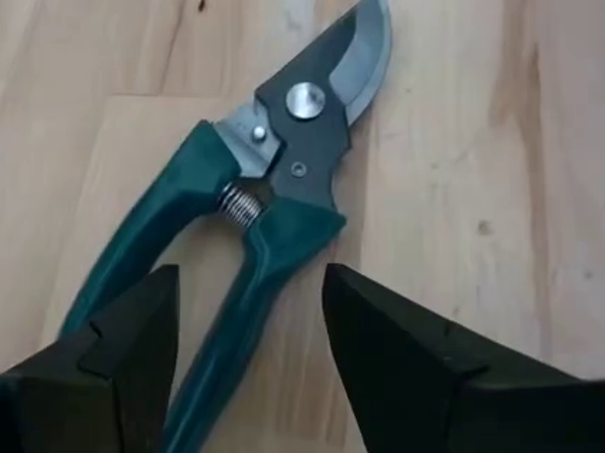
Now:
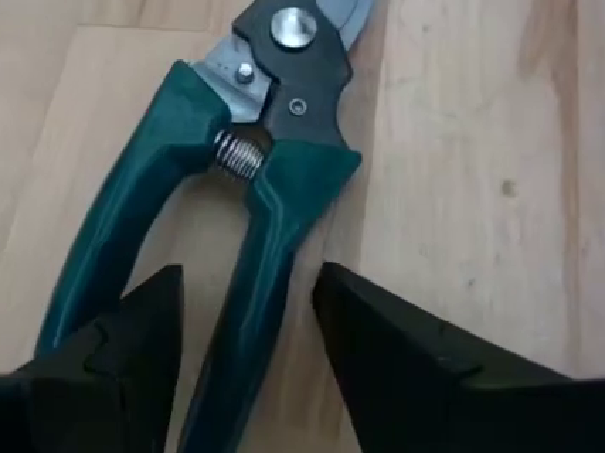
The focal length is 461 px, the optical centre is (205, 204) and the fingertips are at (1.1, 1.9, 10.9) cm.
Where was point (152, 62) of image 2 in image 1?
[174, 125]
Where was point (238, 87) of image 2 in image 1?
[252, 145]
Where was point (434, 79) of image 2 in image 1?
[417, 134]
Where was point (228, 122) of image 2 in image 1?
[237, 176]
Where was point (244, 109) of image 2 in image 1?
[253, 166]
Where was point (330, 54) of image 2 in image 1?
[334, 126]
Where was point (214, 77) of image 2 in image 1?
[232, 135]
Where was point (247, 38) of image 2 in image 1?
[265, 105]
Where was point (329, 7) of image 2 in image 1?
[340, 86]
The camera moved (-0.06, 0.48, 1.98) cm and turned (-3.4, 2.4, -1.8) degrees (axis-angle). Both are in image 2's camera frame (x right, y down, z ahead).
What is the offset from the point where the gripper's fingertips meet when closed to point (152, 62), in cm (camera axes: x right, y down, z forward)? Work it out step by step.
Match in image 1: (174, 125)
Lens distortion: small
With the camera's turn undone = (174, 125) rotated by (3.4, -2.4, 1.8) degrees = (157, 95)
Disparity in y = 95 - 62 = 33 px
Pixels from centre = 95 - 204 = -109 px
Depth = (focal length * move down - pixels from centre * move ahead) / disparity = (461 * 0.48 - (-109) * 1.98) / 33 = (221.28 - (-215.82)) / 33 = 437.1 / 33 = 13.2 cm
Right of the camera = (x - centre x) * depth / focal length = (152 - 205) * 13.2 / 461 = -1.5 cm
Down from the camera = (y - centre y) * depth / focal length = (62 - 204) * 13.2 / 461 = -4.1 cm
From the fingertips = (right, down, depth) - fingertips = (-1.5, -4.1, 13.2) - (1.1, 1.9, 10.9) = (-2.6, -6.0, 2.3) cm
Would closing now pinch that exact spot? no
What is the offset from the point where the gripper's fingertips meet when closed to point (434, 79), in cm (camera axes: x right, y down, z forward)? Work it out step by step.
Match in image 1: (417, 134)
Lens distortion: small
With the camera's turn undone = (417, 134) rotated by (3.4, -2.4, 1.8) degrees = (399, 114)
Disparity in x = 399 - 434 = -35 px
Pixels from centre = 399 - 205 = 194 px
Depth = (focal length * move right - pixels from centre * move ahead) / disparity = (461 * (-0.06) - 194 * 1.98) / (-35) = (-27.66 - 384.12) / (-35) = -411.78 / (-35) = 11.8 cm
Right of the camera = (x - centre x) * depth / focal length = (434 - 205) * 11.8 / 461 = 5.9 cm
Down from the camera = (y - centre y) * depth / focal length = (79 - 204) * 11.8 / 461 = -3.2 cm
From the fingertips = (right, down, depth) - fingertips = (5.9, -3.2, 11.8) - (1.1, 1.9, 10.9) = (4.8, -5.1, 0.9) cm
Would closing now pinch that exact spot? no
